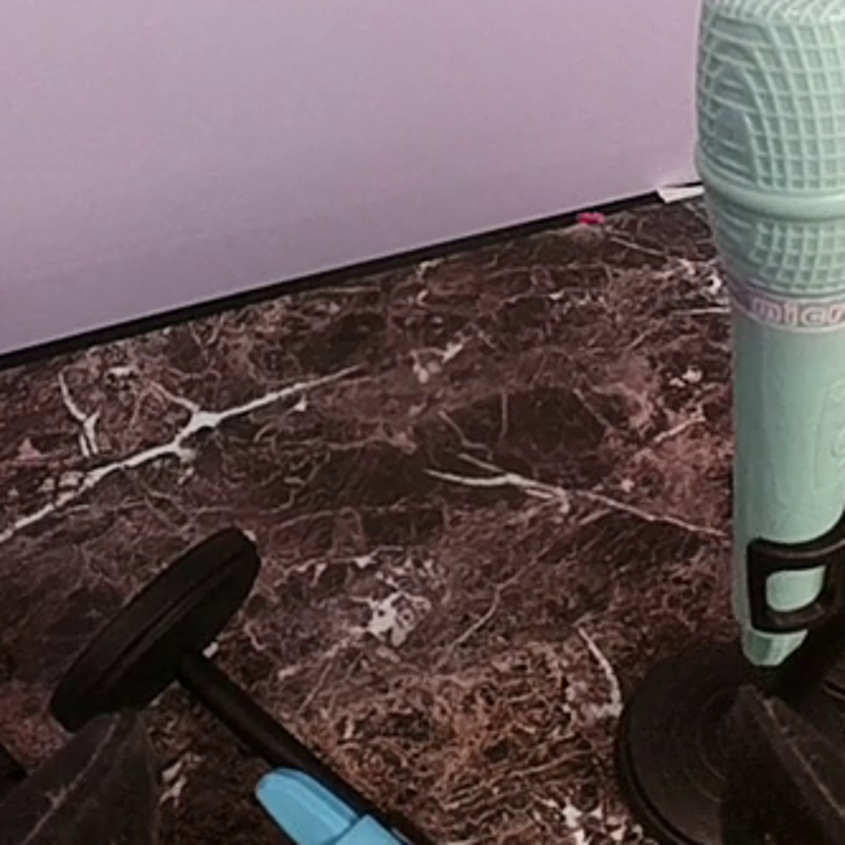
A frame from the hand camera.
Relative to my fingertips, how far to the side is the green microphone @ x=805, y=153, in cm? No need to be exact. Number only. Use signs: + is right. 7
What is the vertical displacement of the green microphone @ x=805, y=153 from the gripper axis in the gripper's frame, in cm? No need to be exact. Number only. Positive means down. -5
Is the green microphone @ x=805, y=153 beyond where the jaws end up after a 20 centimetres advance along their pointing direction? Return a boolean. false
